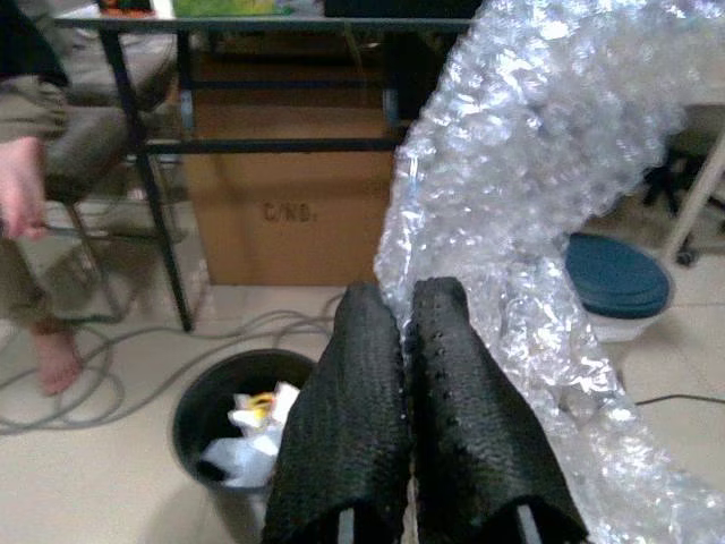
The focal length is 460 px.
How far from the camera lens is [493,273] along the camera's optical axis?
0.123 meters

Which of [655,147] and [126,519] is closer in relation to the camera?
[655,147]

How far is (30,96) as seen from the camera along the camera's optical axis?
3.387 ft

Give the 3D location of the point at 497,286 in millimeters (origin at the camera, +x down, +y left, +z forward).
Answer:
(5, -37, 125)

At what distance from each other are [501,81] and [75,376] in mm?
1235

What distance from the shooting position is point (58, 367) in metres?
1.063

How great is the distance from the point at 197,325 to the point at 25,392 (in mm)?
397

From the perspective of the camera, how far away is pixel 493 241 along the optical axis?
119 millimetres

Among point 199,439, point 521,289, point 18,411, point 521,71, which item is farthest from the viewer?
point 18,411

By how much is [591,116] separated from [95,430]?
1134 millimetres

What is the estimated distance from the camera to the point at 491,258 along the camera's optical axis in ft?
0.396

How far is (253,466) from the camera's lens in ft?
2.253

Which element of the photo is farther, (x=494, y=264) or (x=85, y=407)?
(x=85, y=407)

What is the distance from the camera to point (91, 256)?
1.094 m

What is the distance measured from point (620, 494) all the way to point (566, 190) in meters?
0.081

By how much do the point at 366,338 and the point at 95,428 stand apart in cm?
112.4

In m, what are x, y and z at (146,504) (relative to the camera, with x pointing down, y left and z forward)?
(0.451, 0.408, 0.863)

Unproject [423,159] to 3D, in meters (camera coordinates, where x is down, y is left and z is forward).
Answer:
(-0.025, -0.014, 0.106)

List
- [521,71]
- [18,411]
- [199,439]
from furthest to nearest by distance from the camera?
[18,411]
[199,439]
[521,71]

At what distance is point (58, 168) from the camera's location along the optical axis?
996 millimetres

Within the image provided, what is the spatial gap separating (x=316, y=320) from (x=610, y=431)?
113.7cm

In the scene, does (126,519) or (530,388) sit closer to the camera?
(530,388)

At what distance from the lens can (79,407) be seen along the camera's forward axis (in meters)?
1.015
